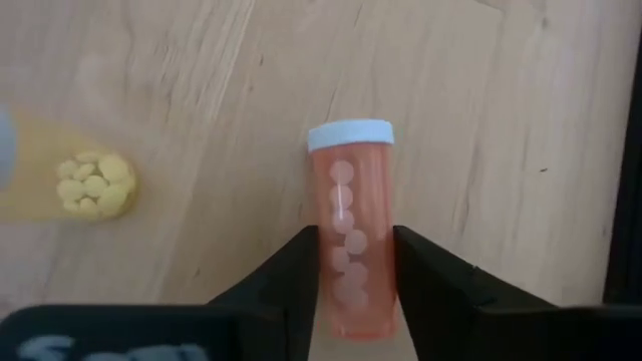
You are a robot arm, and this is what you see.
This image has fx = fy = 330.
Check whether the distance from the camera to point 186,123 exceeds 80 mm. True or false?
true

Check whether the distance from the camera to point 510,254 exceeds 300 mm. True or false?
false

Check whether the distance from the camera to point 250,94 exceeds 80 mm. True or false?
true

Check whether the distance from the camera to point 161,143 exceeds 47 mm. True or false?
true

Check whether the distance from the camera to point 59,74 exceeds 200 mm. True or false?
false

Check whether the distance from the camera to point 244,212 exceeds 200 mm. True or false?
false

